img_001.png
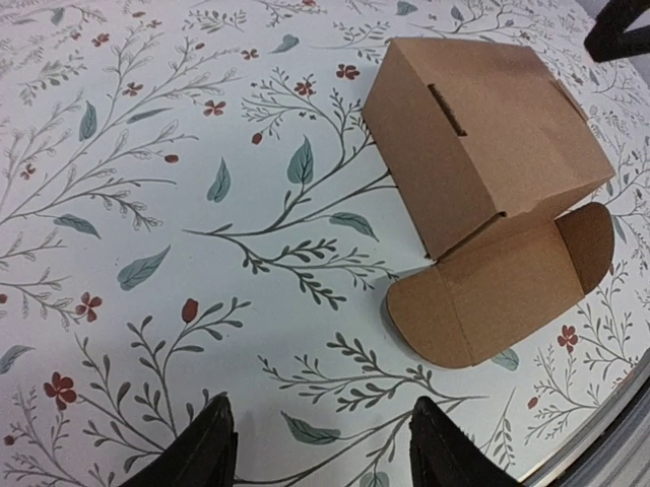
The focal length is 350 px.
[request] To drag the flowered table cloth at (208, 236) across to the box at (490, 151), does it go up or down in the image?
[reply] up
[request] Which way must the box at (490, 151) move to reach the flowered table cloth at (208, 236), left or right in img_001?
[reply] left
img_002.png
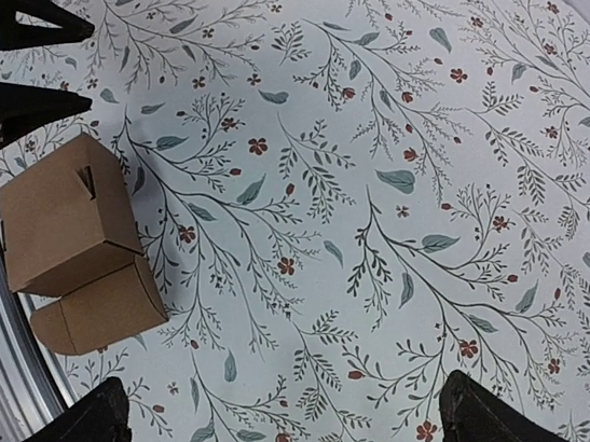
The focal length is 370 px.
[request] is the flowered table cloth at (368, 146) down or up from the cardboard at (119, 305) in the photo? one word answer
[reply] up
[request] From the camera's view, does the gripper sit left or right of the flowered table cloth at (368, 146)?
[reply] left
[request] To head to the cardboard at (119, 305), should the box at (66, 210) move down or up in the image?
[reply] down
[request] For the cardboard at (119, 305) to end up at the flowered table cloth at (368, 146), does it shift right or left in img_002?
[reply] right
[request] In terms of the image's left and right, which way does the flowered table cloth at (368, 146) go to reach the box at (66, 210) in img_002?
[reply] left
